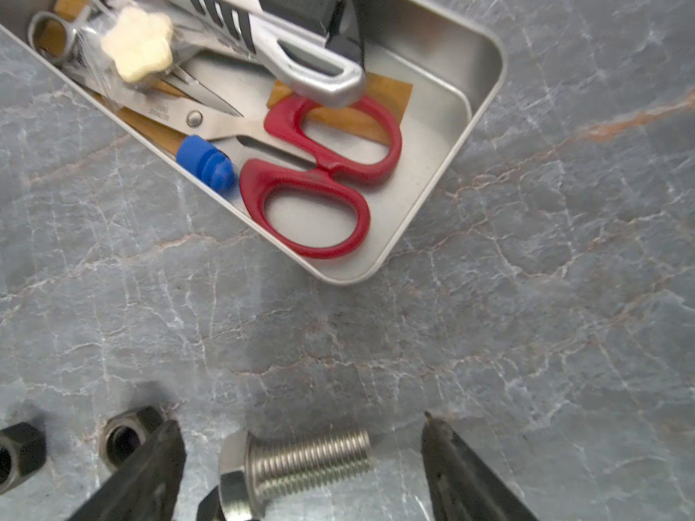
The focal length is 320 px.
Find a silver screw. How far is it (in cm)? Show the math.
Location: (266, 471)
Edge pixels: (219, 481), (370, 448)
Span in pixels = sqrt((370 - 219)^2 + (481 - 448)^2) = 155 px
Physical span ≈ 5.0 cm
Depth = focal length * physical span / span in pixels = 320 * 5.0 / 155 = 10.3 cm
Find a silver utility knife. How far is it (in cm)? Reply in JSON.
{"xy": [294, 26], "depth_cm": 11.5}
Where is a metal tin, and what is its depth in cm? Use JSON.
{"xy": [425, 47], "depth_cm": 11.5}
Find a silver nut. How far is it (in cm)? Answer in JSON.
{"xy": [128, 430], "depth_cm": 12.6}
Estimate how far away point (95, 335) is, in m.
0.139
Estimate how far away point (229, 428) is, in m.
0.125
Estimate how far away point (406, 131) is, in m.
0.124
